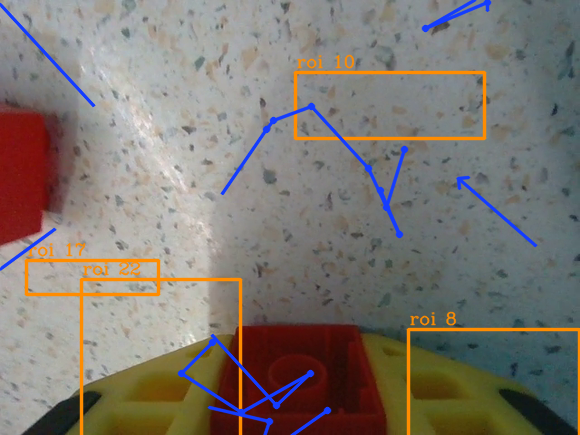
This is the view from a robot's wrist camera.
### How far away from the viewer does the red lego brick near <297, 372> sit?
8.2 cm

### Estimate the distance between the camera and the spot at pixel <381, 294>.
8.9 cm

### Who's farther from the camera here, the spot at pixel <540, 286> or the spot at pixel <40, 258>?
the spot at pixel <40, 258>

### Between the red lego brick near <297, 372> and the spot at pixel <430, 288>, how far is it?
3.8 cm

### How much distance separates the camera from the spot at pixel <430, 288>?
8.7 cm

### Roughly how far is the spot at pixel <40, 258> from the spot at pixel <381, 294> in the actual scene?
9.8 cm

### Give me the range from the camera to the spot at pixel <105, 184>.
9.4 cm

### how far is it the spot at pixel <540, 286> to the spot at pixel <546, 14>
5.8 cm

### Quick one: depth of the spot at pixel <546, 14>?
6.9 cm

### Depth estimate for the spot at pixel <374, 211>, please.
8.4 cm

